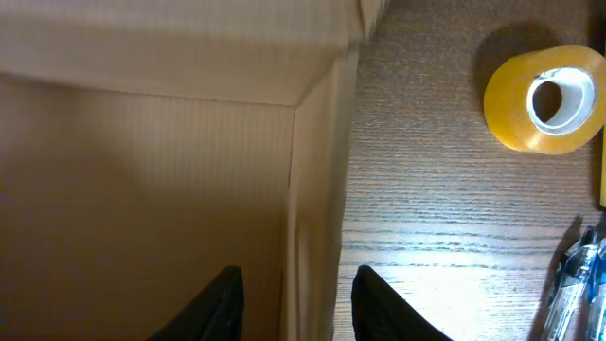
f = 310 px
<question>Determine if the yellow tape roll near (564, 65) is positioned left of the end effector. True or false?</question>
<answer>False</answer>
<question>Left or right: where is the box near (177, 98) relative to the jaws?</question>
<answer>Hmm, left.</answer>
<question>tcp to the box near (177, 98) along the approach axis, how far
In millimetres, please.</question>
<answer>About 83 mm.</answer>
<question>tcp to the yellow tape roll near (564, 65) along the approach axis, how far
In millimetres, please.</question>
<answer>Still 86 mm.</answer>
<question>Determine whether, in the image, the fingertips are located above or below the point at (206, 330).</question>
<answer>In the image, the fingertips are above the point at (206, 330).</answer>
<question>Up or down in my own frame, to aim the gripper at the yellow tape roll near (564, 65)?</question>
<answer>It's up in the gripper's frame.</answer>
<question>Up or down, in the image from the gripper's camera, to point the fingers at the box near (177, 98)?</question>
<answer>Up, toward the box near (177, 98).</answer>
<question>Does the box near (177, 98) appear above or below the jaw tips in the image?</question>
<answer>The box near (177, 98) appears above the jaw tips in the image.</answer>
